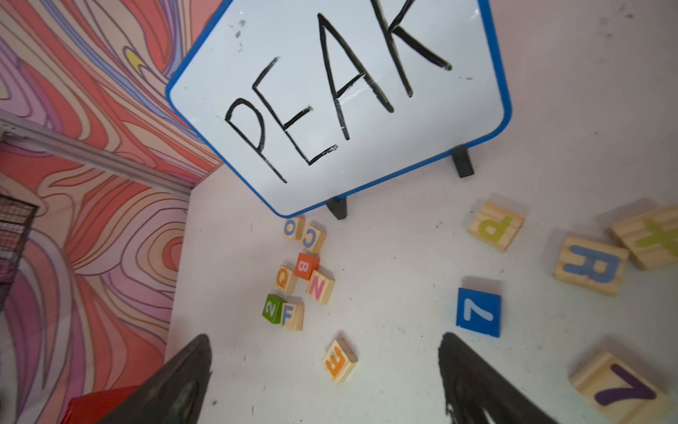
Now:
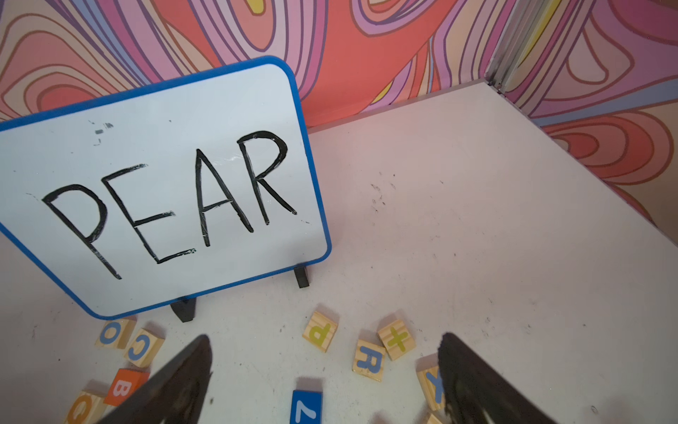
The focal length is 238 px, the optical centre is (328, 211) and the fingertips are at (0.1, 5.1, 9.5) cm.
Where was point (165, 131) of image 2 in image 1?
[285, 8]
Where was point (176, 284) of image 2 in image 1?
[327, 184]
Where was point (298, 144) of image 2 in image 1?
out of view
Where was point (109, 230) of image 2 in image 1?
[269, 137]
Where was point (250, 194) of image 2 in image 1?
[385, 57]
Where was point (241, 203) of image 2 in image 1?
[375, 74]
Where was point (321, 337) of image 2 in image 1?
[497, 232]
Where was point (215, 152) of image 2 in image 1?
[338, 10]
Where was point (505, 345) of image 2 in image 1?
out of view
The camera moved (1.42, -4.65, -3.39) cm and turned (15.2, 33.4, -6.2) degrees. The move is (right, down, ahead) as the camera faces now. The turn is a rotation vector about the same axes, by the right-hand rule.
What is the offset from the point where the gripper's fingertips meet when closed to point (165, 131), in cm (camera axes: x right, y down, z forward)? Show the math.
Same point in image 1: (285, 8)
Lens distortion: small
Corrected for the turn = (285, 8) rotated by (-15.2, -33.4, 6.2) degrees = (155, 51)
Parallax in y = 51 - 131 = -80 px
Pixels from centre = 51 - 211 = -160 px
Depth = (focal length * move down - pixels from centre * move ahead) / parallax = (238 * (-4.65) - (-160) * (-3.39)) / (-80) = (-1106.7 - 542.4) / (-80) = -1649.1 / (-80) = 20.6 cm
Right of the camera ~ -14.1 cm
Down from the camera ~ -6.5 cm
Offset = (right, down, depth) - fingertips = (-14.1, -6.5, 20.6) - (0.1, 5.1, 9.5) = (-14.2, -11.6, 11.1) cm
Between the fingers? no
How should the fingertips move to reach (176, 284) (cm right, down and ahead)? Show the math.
Same point in image 1: (327, 184)
Lens distortion: small, but non-square pixels can throw off triangulation
Depth by eye ~ 28.4 cm
Right of the camera ~ -18.1 cm
Down from the camera ~ 8.1 cm
Offset = (right, down, depth) - fingertips = (-18.1, 8.1, 28.4) - (0.1, 5.1, 9.5) = (-18.2, 3.0, 18.9) cm
Between the fingers? no
